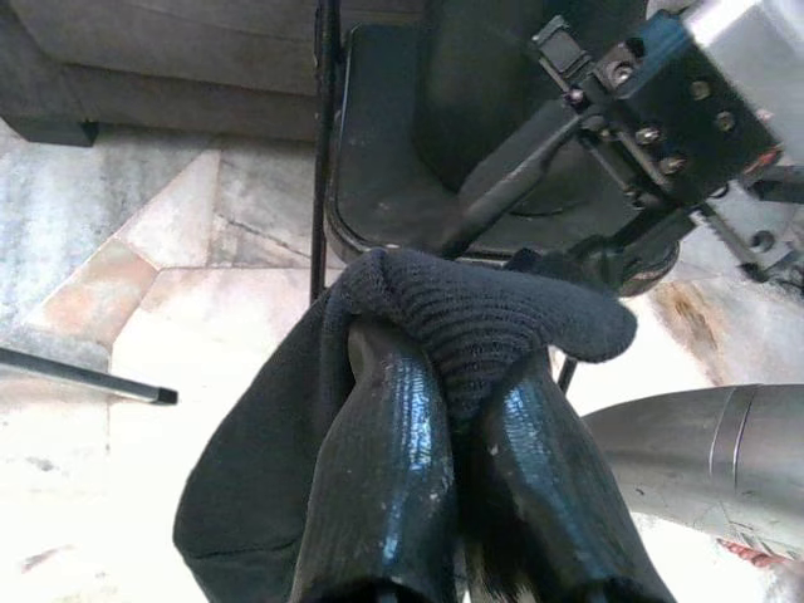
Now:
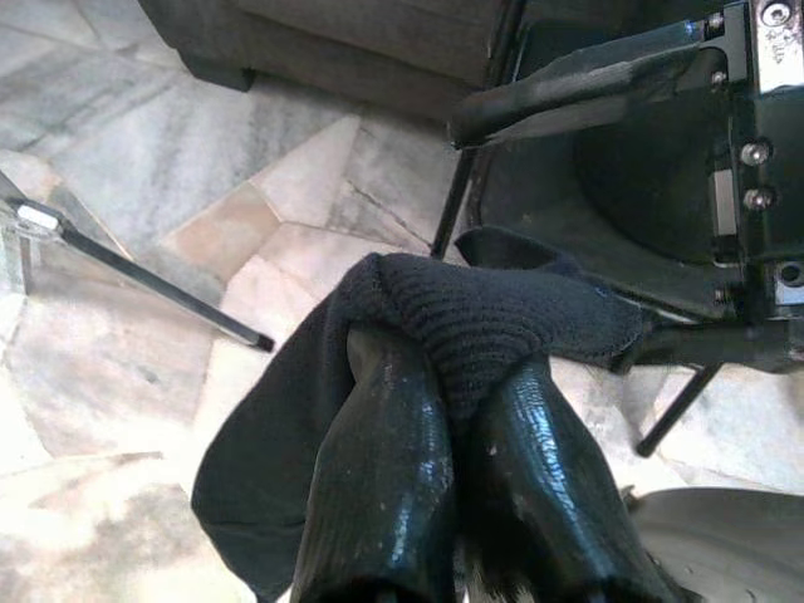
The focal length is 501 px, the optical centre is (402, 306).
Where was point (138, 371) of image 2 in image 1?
[28, 463]
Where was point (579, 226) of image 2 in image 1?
[433, 203]
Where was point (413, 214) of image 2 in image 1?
[293, 234]
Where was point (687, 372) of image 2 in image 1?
hidden
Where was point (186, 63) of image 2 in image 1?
[14, 128]
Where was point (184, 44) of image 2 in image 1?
[6, 109]
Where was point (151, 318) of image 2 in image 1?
[32, 402]
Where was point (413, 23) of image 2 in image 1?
[243, 47]
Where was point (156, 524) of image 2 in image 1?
out of view
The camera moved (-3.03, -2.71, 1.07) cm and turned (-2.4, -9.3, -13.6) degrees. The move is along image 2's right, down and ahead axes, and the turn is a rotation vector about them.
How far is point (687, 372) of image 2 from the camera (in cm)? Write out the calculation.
Same point in image 1: hidden, so can't triangulate
Depth by eye ≈ 79.1 cm
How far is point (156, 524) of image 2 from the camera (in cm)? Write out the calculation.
Same point in image 1: out of view, so can't triangulate
Depth by eye ≈ 68.1 cm
